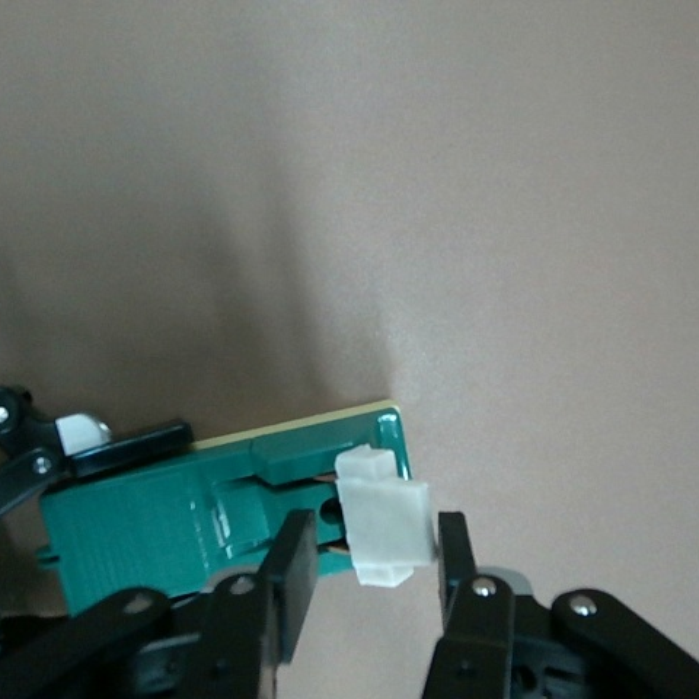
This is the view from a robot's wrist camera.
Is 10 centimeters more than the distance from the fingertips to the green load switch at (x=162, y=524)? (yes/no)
yes
